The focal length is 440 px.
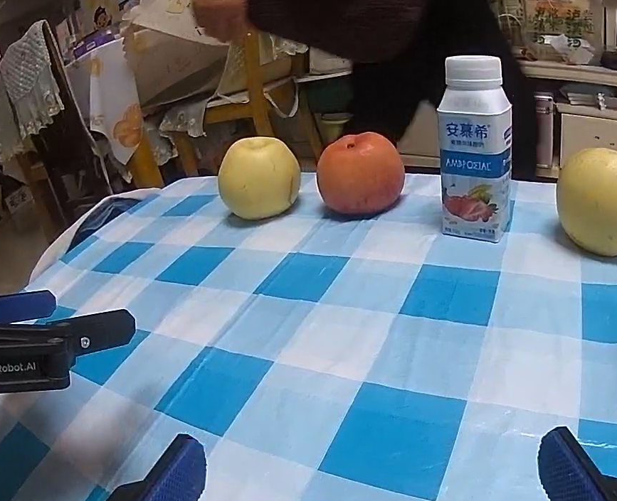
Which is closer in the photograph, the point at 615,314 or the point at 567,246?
the point at 615,314

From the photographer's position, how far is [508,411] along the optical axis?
17.9cm

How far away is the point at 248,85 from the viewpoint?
4.623 feet

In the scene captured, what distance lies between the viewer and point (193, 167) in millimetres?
1706

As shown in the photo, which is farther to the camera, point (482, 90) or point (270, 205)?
point (270, 205)

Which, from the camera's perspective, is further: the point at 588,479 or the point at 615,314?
the point at 615,314

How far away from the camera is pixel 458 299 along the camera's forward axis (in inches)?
10.17

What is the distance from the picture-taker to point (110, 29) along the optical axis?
153.5 cm

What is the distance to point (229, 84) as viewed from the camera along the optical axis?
1443mm

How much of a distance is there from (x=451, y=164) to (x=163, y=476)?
0.900ft

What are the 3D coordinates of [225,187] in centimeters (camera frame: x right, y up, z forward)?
(-7.8, 5.9, 40.3)

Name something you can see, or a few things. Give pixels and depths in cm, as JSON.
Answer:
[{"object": "yellow apple", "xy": [258, 178], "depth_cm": 39.0}, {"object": "red apple", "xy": [361, 174], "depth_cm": 35.6}, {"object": "table", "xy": [307, 350], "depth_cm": 24.9}, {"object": "small white yogurt bottle", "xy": [475, 151], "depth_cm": 28.0}]

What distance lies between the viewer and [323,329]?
26.2cm

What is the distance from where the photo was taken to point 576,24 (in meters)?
0.996

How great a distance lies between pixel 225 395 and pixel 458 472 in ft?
0.438

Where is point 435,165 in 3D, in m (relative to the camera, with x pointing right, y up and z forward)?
(0.424, 0.297, 1.429)

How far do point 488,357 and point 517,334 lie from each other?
25 millimetres

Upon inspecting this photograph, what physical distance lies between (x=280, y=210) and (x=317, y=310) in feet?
0.520
